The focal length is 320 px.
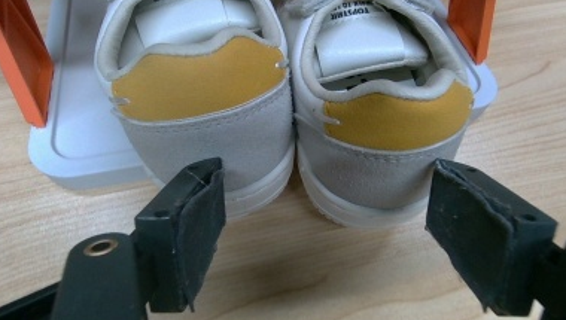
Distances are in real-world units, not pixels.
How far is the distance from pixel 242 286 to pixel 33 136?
0.118m

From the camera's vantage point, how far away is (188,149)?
0.089 m

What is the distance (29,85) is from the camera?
147 mm

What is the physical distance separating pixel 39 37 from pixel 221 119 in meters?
0.140

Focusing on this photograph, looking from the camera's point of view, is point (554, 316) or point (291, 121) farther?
point (291, 121)

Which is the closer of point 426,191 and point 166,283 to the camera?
point 166,283

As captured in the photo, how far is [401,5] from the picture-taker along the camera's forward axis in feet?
0.307

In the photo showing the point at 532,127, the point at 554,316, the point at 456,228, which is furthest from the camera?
the point at 532,127

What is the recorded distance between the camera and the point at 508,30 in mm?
219

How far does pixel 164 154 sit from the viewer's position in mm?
91

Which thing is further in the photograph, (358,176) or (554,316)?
(358,176)

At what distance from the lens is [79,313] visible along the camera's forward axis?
4.8 cm

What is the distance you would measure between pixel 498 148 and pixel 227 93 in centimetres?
16.0

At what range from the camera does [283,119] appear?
9.3 cm

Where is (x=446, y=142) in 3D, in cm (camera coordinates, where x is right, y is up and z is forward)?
(4.4, 0.5, 8.6)

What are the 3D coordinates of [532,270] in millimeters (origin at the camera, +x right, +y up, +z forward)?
(53, -23, 65)

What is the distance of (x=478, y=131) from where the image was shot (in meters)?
0.176

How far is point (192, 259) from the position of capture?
7.3 centimetres

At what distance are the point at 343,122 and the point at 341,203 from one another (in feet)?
0.098

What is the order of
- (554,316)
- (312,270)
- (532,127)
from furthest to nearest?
(532,127), (312,270), (554,316)

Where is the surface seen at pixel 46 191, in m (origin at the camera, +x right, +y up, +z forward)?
(-0.108, -0.014, 0.151)

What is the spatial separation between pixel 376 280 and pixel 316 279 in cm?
2.6
